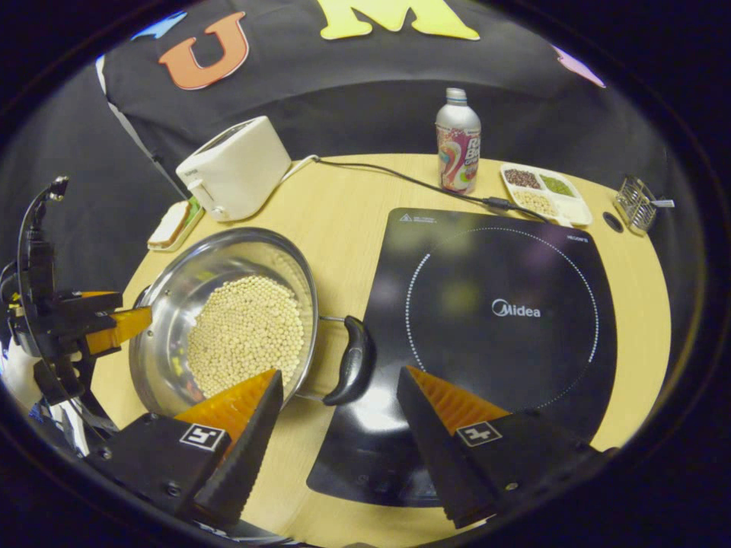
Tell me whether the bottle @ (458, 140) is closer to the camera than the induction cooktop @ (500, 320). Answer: No.
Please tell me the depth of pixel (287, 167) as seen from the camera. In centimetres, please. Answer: Somewhere near 48.5 cm.
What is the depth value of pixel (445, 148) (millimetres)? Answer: I'd say 307 mm.
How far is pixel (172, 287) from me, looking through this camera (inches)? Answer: Maybe 10.1 in.
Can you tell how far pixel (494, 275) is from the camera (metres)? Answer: I'd estimate 0.221 m.
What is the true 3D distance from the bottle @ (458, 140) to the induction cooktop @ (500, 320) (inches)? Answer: About 10.6 in, straight-line.
